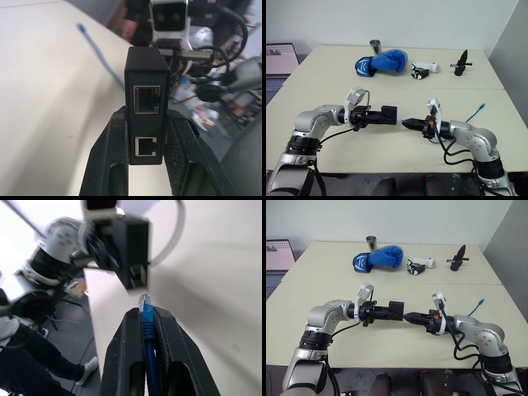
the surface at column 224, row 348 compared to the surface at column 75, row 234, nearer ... The surface at column 224, row 348
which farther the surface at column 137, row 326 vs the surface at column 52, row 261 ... The surface at column 52, row 261
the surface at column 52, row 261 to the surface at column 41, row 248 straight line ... 2.4 centimeters
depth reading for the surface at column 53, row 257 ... 25.7 centimeters
